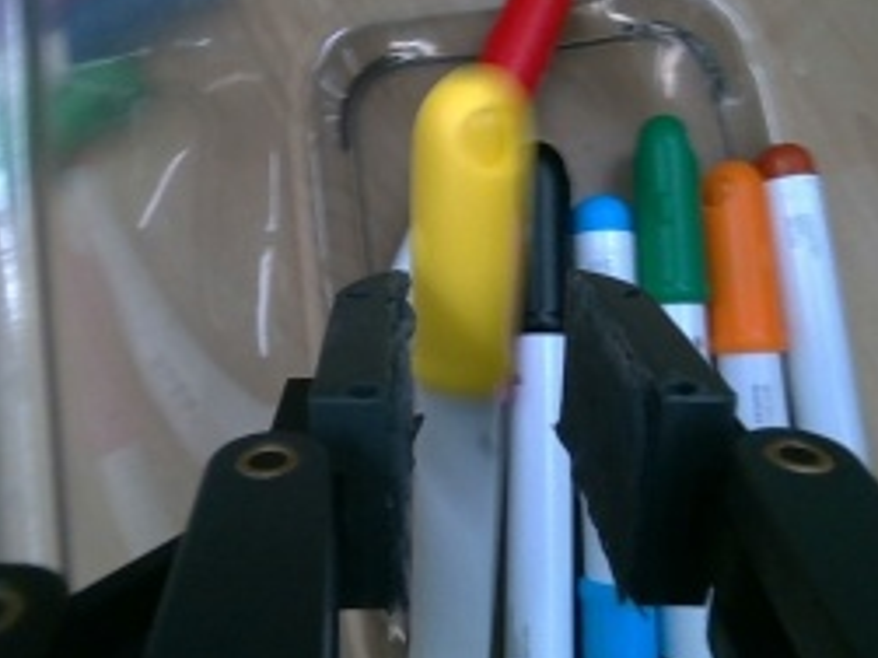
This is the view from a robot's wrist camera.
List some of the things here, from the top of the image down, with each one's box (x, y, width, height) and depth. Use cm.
1. green marker: [49, 56, 98, 98]; 19.9 cm
2. white marker: [759, 144, 109, 318]; 17.5 cm
3. orange marker: [703, 161, 88, 266]; 17.6 cm

